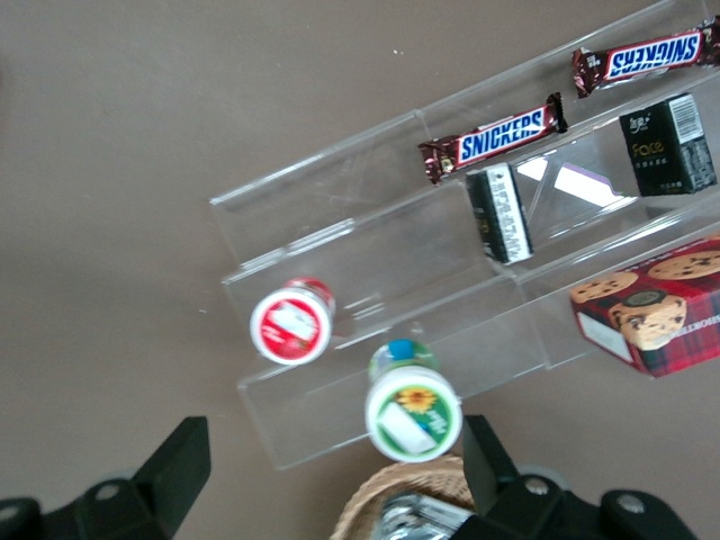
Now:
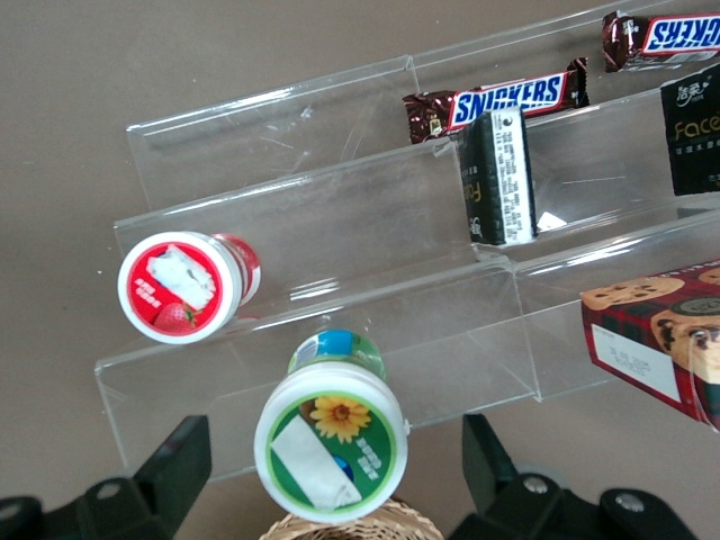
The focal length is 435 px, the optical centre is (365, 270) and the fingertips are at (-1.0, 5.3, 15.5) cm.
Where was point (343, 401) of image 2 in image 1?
[417, 390]
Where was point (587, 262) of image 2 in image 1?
[574, 263]
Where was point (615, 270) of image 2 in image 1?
[597, 265]
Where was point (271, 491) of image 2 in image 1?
[382, 447]
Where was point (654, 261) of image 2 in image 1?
[627, 253]
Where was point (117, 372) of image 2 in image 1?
[256, 387]
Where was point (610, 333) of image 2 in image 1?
[589, 318]
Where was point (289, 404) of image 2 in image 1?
[385, 396]
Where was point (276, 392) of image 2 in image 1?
[374, 389]
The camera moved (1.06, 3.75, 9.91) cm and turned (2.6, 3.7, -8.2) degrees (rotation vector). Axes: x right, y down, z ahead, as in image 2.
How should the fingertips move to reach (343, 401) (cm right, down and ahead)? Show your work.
In image 1: (417, 390)
Lens distortion: small
Corrected for the turn = (417, 390) rotated by (-2.6, -3.7, 8.2) degrees = (370, 415)
Shift in x = 370 - 343 = 27 px
Pixels from centre = 370 - 365 = 5 px
Depth = (focal length * move right - pixels from centre * move ahead) / shift = (435 * 1.06 - 5 * 9.91) / 27 = (461.1 - 49.55) / 27 = 411.55 / 27 = 15.2 cm
Right of the camera = (x - centre x) * depth / focal length = (343 - 365) * 15.2 / 435 = -0.8 cm
Down from the camera = (y - centre y) * depth / focal length = (401 - 270) * 15.2 / 435 = 4.6 cm
From the fingertips = (right, down, depth) - fingertips = (-0.8, 4.6, 15.2) - (-1.0, 5.3, 15.5) = (0.2, -0.7, -0.3) cm
Would closing now pinch that exact spot? yes
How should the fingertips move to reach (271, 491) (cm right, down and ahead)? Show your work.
In image 1: (382, 447)
Lens distortion: small
Corrected for the turn = (382, 447) rotated by (-2.6, -3.7, 8.2) degrees = (327, 469)
Shift in x = 327 - 271 = 56 px
Pixels from centre = 327 - 365 = -38 px
Depth = (focal length * move right - pixels from centre * move ahead) / shift = (435 * 1.06 - (-38) * 9.91) / 56 = (461.1 - (-376.58)) / 56 = 837.68 / 56 = 15.0 cm
Right of the camera = (x - centre x) * depth / focal length = (271 - 365) * 15.0 / 435 = -3.2 cm
Down from the camera = (y - centre y) * depth / focal length = (491 - 270) * 15.0 / 435 = 7.6 cm
From the fingertips = (right, down, depth) - fingertips = (-3.2, 7.6, 15.0) - (-1.0, 5.3, 15.5) = (-2.2, 2.3, -0.5) cm
Would closing now pinch that exact spot? no
